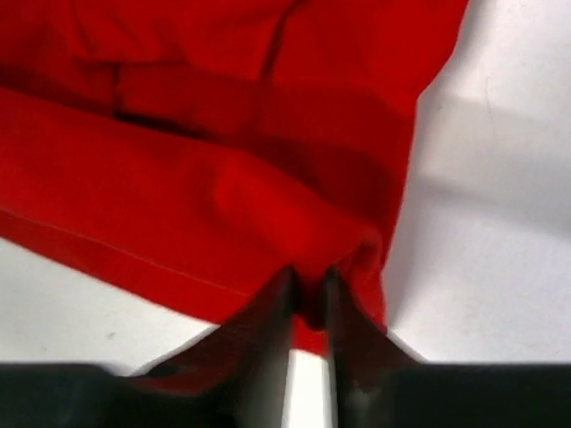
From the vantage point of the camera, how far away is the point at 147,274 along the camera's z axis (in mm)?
230

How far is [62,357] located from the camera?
323 millimetres

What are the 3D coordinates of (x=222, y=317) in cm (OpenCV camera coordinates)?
(-2.8, 4.6, 22.3)

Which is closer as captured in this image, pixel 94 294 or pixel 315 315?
pixel 315 315

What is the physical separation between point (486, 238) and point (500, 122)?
0.048m

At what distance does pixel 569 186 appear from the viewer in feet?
0.582

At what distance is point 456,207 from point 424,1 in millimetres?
79

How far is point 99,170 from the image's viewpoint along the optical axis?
0.579 feet

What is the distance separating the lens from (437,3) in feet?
0.543

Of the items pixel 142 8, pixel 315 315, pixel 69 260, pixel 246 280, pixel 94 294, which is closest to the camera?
pixel 315 315

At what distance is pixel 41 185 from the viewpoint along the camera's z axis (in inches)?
7.06

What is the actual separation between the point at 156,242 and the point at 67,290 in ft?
0.488

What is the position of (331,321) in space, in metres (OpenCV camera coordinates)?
(0.009, 0.022, 0.101)

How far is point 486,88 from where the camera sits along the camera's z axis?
175 millimetres

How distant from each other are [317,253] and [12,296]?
9.74 inches

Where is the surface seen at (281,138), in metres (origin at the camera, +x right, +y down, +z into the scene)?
(-0.001, -0.030, 0.199)

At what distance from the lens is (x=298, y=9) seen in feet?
0.589

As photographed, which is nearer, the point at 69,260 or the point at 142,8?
the point at 142,8

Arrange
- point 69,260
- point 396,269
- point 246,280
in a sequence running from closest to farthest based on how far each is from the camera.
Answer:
point 246,280, point 396,269, point 69,260

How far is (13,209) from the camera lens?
19.0 cm

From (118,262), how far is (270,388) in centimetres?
15.3

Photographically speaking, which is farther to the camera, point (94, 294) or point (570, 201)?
point (94, 294)

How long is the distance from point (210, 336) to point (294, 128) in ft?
0.388
